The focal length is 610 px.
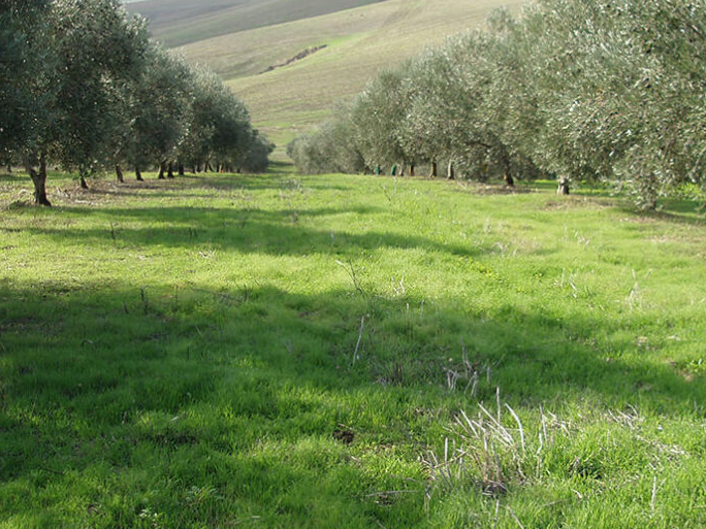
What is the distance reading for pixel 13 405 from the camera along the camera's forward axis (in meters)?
6.93

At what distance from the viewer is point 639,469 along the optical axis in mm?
5324

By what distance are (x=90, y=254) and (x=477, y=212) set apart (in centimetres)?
1354

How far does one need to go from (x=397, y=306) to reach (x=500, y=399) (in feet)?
12.9

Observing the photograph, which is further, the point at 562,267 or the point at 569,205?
the point at 569,205

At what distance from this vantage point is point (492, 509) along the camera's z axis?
4824 millimetres

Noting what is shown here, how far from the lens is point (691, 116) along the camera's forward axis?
14.4 m

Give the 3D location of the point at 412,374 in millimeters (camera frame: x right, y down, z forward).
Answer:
(783, 1446, 7865)

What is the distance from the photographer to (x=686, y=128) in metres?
14.7

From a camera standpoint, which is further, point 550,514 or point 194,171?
point 194,171

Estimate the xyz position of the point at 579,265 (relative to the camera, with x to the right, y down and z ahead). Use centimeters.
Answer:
(527, 3, 1381)

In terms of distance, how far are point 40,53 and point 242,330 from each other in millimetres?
10087

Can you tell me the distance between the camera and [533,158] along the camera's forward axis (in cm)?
2925

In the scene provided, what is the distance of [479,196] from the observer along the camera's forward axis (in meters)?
29.8

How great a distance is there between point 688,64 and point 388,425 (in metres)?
13.4

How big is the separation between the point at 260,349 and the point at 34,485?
12.3 feet

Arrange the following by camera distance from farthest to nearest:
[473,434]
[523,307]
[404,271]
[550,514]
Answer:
[404,271], [523,307], [473,434], [550,514]

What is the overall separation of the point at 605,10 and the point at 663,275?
11.8 meters

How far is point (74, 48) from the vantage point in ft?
73.9

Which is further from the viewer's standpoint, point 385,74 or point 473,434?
point 385,74

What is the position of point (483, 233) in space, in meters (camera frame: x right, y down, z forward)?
(3.93, -0.92, 18.10)

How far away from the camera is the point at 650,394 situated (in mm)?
7124

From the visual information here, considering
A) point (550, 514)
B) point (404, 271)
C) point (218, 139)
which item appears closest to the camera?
point (550, 514)
